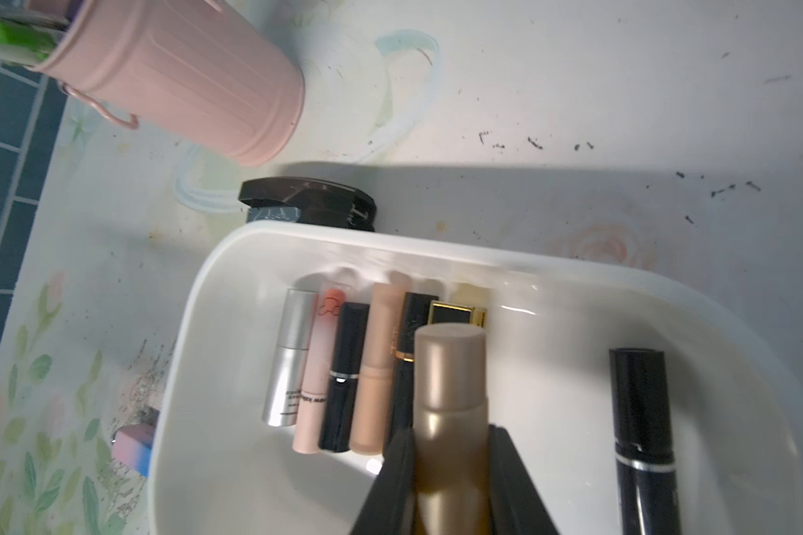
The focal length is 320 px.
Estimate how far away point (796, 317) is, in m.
0.127
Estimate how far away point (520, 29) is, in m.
0.197
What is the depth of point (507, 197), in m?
0.181
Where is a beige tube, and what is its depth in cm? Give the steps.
Location: (450, 386)
Edges: (413, 429), (487, 428)
Size in the image = sqrt((487 - 413)**2 + (429 - 428)**2) = 74 px
Actual size ~ 1.9 cm
Distance = focal length * actual size / size in the image = 320 * 1.9 / 74 = 8.2 cm
